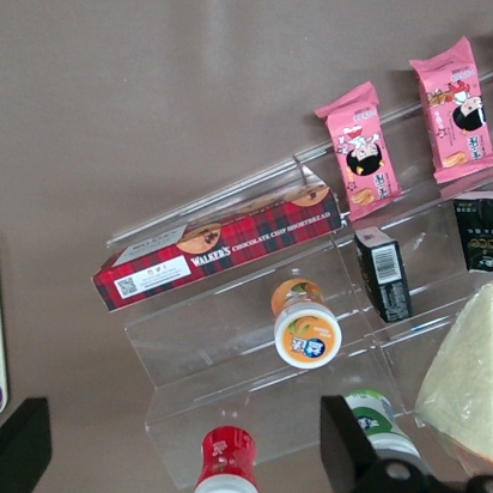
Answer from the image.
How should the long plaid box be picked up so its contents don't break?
Grip gently near its middle, without squeezing.
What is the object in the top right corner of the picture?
It is a pink snack packet with a cartoon character on it.
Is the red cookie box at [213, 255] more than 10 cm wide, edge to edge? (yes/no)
no
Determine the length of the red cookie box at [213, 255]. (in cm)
24 cm
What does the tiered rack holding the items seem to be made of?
It seems to be made of clear plastic.
